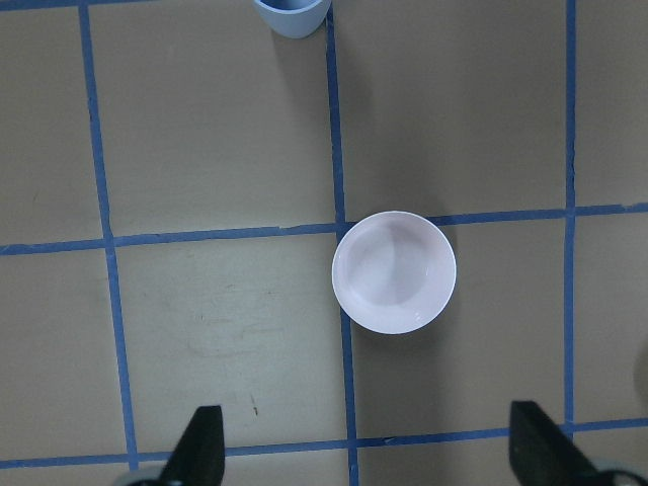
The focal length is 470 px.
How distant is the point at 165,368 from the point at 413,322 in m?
0.267

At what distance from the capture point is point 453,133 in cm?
48.0

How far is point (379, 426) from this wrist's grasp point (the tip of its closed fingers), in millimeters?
385

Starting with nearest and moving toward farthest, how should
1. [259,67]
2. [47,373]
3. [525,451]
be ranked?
[525,451] < [259,67] < [47,373]

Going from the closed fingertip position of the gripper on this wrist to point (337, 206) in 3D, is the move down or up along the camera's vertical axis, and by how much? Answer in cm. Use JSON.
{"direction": "up", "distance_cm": 9.8}

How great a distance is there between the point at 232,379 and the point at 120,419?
0.130 metres

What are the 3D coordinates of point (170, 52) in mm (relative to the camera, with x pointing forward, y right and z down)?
(467, -155, -192)

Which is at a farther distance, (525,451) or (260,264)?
(260,264)

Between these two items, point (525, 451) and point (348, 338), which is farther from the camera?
point (348, 338)

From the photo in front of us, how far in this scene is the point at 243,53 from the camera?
18.44 inches

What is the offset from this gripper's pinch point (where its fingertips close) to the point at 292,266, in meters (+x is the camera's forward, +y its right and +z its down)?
(0.333, -0.049, -0.034)

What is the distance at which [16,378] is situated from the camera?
501 mm

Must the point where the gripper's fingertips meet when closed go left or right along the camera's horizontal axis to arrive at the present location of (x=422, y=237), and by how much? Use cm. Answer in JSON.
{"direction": "right", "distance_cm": 8.4}

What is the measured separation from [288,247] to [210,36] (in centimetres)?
22.4

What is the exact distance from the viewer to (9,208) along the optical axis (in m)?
0.480

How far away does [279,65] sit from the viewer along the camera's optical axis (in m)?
0.470

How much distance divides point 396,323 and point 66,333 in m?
0.347

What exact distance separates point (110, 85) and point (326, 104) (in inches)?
8.53

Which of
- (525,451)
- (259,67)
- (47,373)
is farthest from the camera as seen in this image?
(47,373)

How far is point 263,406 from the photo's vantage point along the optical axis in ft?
1.674

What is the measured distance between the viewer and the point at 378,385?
510mm

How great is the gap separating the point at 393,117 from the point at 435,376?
0.912 ft

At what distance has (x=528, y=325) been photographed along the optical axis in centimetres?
50.4

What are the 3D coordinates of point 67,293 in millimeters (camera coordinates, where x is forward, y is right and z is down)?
(492, -272, 51)

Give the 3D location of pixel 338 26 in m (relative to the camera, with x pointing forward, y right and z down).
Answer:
(0.467, 0.012, -0.217)

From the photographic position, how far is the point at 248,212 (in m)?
0.486

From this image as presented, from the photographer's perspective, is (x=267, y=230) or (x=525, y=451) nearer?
(x=525, y=451)
